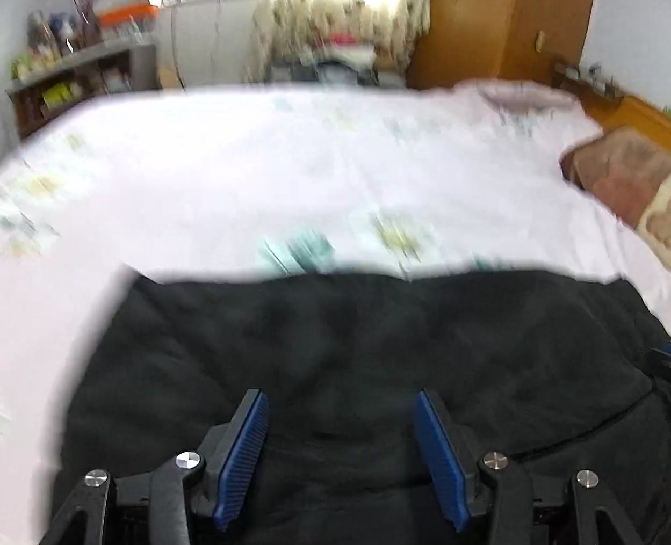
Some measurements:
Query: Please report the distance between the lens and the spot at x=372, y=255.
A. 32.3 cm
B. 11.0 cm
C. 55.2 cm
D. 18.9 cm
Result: A
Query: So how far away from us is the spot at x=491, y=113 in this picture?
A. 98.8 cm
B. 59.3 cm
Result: A
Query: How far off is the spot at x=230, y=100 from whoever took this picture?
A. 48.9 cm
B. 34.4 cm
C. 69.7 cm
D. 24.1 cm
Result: C
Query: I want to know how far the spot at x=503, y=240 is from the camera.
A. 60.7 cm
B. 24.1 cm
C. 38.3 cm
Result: C
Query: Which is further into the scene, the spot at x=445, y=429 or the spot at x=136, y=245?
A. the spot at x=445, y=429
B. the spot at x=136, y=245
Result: B
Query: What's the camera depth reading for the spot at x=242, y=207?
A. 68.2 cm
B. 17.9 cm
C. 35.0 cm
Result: C
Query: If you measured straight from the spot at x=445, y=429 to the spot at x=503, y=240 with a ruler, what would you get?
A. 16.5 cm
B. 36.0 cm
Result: B
